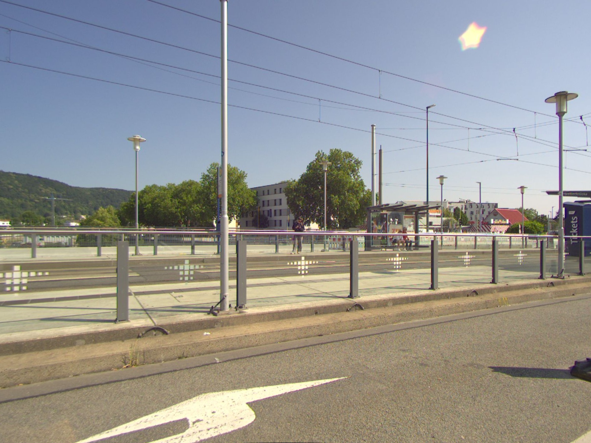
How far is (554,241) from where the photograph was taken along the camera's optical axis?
940cm

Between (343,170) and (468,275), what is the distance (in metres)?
67.6

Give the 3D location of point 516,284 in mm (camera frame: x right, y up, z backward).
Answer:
(4862, -1326, -8087)

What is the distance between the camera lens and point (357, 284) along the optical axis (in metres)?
6.86

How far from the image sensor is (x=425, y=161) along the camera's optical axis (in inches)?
1307

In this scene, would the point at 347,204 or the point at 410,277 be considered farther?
the point at 347,204

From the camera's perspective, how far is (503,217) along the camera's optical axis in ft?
243

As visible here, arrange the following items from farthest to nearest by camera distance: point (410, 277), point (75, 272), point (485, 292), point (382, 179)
1. point (382, 179)
2. point (75, 272)
3. point (410, 277)
4. point (485, 292)

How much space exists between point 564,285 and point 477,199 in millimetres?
50839

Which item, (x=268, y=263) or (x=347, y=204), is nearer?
(x=268, y=263)

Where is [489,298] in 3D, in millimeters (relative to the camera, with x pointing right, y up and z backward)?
(3701, -1424, -7028)

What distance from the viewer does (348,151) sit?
261 feet

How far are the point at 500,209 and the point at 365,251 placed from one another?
72.3m

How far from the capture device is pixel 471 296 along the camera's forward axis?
22.6ft

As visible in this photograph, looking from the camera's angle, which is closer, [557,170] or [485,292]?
[485,292]

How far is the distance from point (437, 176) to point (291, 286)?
1958cm

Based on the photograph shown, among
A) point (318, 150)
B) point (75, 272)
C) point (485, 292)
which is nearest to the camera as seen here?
point (485, 292)

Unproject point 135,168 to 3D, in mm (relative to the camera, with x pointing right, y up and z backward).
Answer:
(-6300, 1995, -14184)

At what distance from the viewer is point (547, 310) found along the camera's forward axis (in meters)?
6.59

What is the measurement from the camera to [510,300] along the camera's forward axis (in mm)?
7369

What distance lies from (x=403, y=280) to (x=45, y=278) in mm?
7833

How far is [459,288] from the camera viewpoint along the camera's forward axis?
23.3 ft

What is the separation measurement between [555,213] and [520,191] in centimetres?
2136
